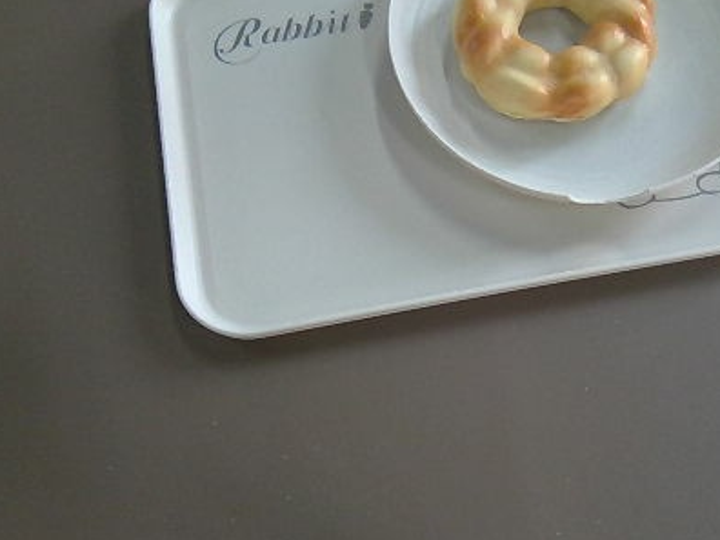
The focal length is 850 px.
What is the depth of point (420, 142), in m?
0.430
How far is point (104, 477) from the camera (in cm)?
37.5
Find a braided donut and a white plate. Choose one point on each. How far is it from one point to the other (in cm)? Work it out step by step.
Braided donut: at (524, 80), depth ~ 40.9 cm
White plate: at (719, 66), depth ~ 43.7 cm
Gap across the image ~ 10.4 cm
Depth gap = 43.7 - 40.9 = 2.8 cm
Straight-line distance = sqrt(gap across the image**2 + depth gap**2) = sqrt(10.4**2 + 2.8**2) = 10.8 cm
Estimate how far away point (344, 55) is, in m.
0.447
